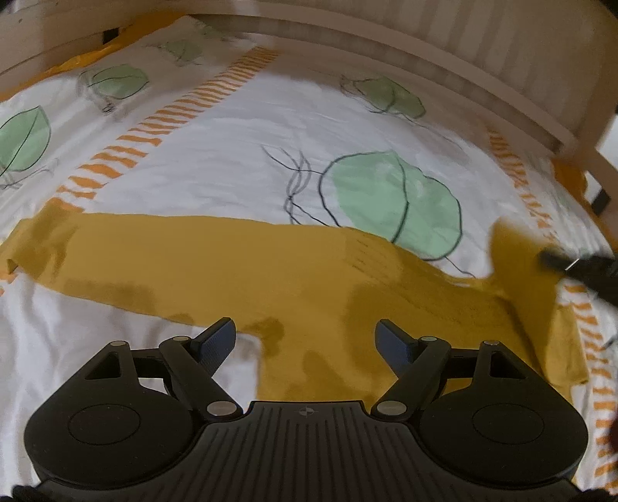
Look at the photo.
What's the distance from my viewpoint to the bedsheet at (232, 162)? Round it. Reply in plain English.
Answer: Roughly 39 cm.
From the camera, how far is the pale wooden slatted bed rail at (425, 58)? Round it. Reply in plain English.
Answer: 77 cm from the camera.
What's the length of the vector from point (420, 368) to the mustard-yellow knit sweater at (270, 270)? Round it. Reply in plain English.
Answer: Just about 20 cm.
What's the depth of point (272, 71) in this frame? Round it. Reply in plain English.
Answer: Estimated at 67 cm.
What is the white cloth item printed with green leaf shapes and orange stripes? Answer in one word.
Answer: Bedsheet
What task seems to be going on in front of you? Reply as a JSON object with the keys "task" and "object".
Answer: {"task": "spreading out or folding a garment", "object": "mustard-yellow long-sleeved top"}
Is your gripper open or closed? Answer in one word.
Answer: Open
